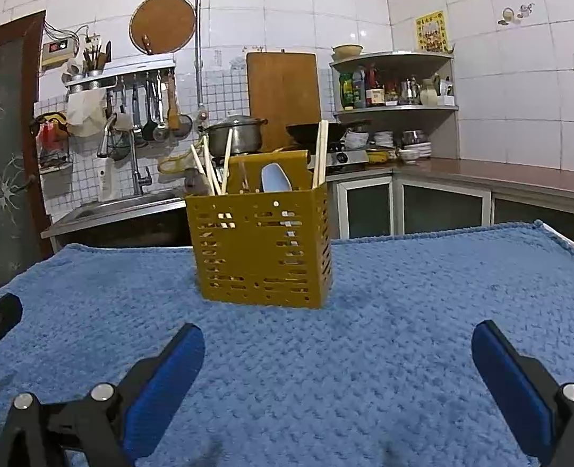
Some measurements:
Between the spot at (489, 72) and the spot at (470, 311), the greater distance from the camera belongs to the spot at (489, 72).
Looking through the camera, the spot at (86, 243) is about 1085 mm away.
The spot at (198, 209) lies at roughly 358 mm from the camera.
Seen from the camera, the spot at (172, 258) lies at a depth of 548 mm.
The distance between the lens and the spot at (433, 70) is 1650 mm.
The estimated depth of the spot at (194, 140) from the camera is 1626 mm.
